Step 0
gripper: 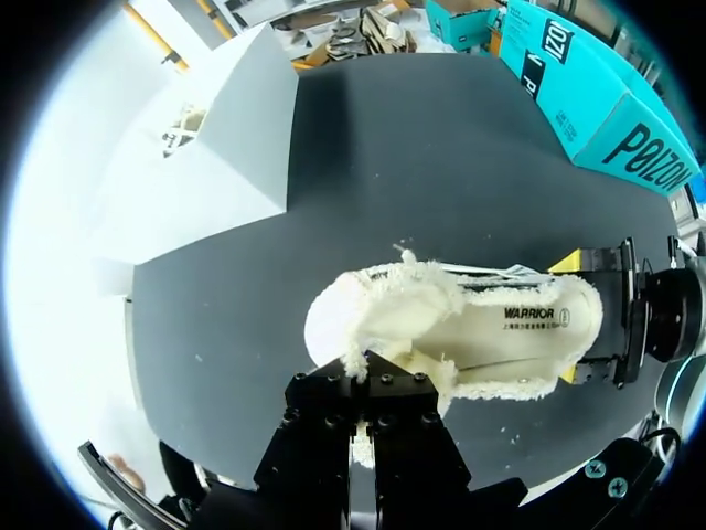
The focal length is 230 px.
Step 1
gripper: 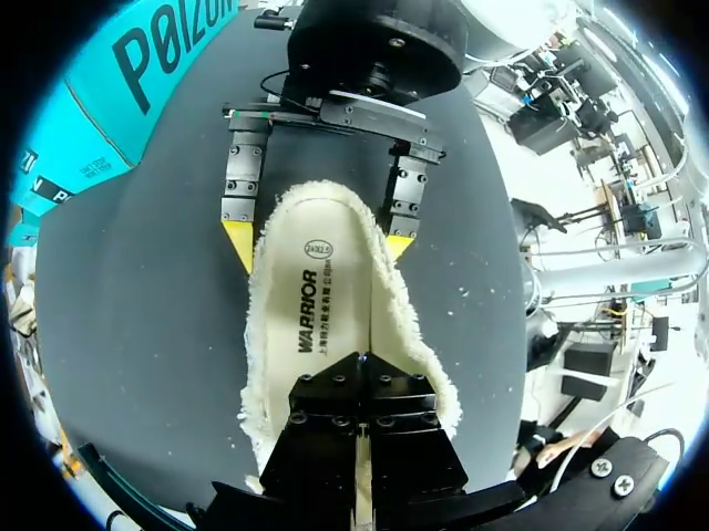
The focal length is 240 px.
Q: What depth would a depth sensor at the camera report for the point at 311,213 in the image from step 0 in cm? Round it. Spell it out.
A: Twenty-four centimetres.
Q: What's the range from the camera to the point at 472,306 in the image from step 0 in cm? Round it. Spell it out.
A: Fifteen centimetres.
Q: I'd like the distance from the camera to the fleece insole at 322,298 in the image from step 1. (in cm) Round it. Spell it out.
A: Fourteen centimetres.
